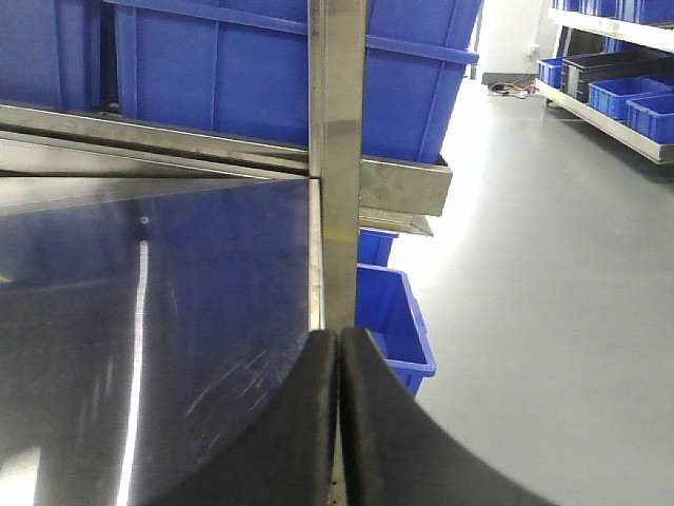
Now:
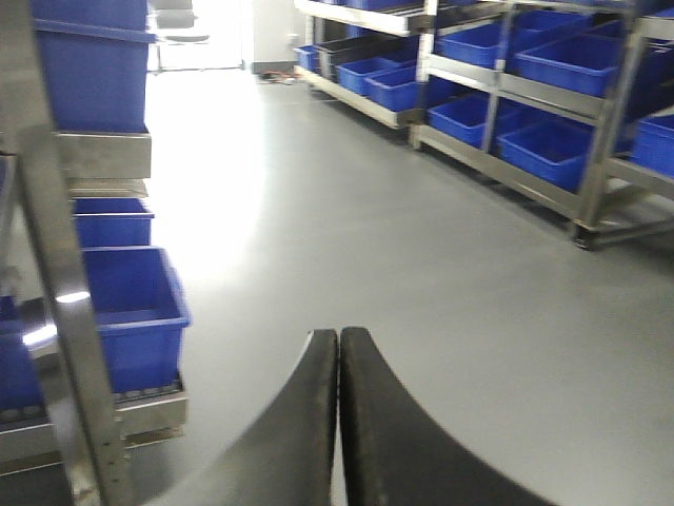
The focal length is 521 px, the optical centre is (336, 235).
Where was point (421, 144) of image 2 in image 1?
out of view
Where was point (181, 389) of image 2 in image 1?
hidden
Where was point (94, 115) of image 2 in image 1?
[393, 140]
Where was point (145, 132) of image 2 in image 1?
[443, 164]
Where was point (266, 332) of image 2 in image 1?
[486, 382]
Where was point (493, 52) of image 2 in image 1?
out of view
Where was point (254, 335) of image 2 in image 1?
[472, 382]
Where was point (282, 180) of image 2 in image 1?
[510, 205]
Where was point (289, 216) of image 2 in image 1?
[516, 248]
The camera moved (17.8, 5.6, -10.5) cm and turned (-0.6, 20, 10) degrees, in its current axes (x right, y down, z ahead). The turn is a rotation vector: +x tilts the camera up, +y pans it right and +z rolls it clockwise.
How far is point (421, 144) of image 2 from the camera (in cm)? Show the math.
Same point in image 1: out of view, so can't triangulate
Depth by eye ≈ 334.5 cm
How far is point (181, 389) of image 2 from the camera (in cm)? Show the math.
Same point in image 1: hidden, so can't triangulate
Depth by eye ≈ 121.2 cm
